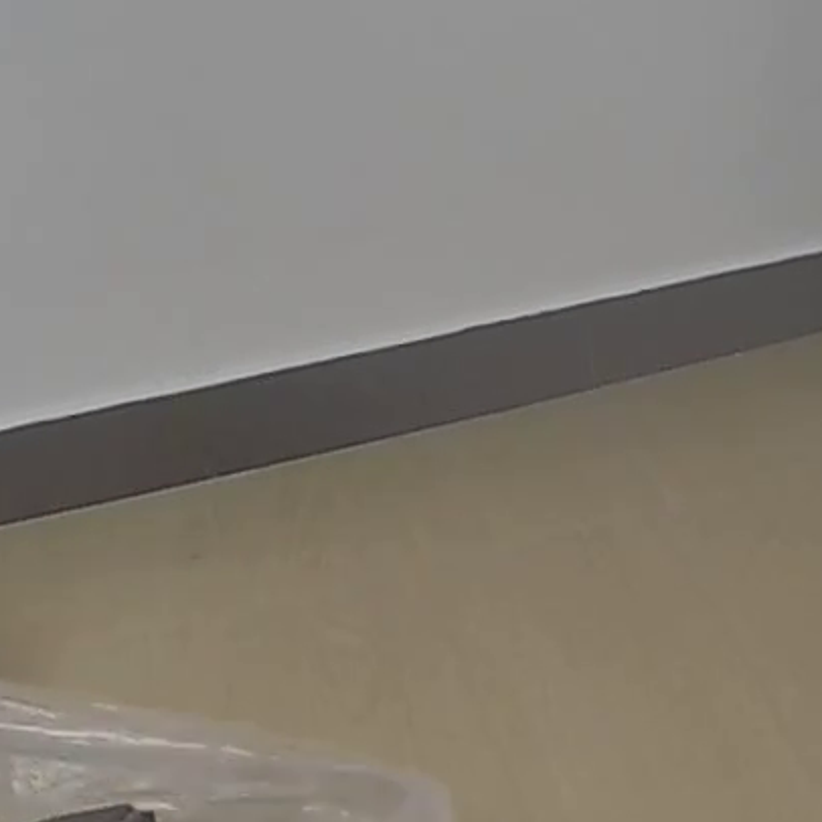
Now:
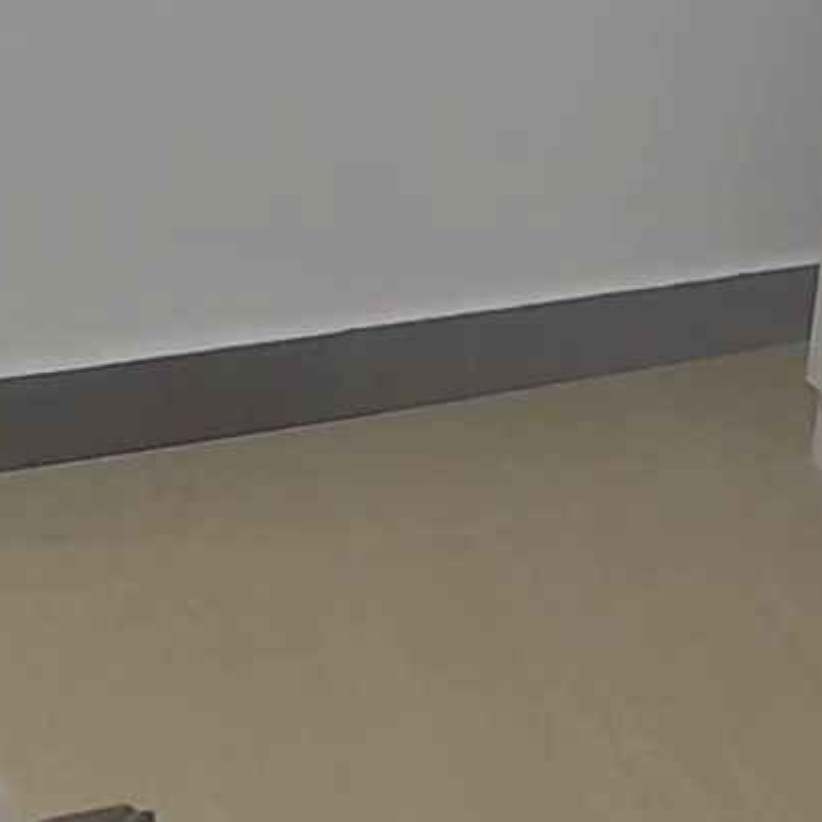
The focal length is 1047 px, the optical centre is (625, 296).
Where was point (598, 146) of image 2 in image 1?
[703, 125]
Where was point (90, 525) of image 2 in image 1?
[224, 543]
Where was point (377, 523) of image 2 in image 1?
[514, 520]
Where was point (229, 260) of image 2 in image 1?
[344, 267]
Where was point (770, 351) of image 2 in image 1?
out of view
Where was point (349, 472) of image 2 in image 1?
[479, 471]
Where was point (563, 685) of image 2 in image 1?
[723, 668]
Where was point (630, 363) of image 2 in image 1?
[748, 341]
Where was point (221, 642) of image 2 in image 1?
[371, 651]
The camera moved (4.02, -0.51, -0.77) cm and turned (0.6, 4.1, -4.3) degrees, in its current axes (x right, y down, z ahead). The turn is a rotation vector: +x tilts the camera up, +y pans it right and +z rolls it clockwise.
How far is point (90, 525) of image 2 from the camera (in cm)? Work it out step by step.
Match in image 1: (224, 543)
Lens distortion: too large to triangulate
Estimated depth ≈ 81.3 cm
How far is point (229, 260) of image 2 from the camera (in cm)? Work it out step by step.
Match in image 1: (344, 267)
Lens distortion: too large to triangulate
Estimated depth ≈ 88.2 cm
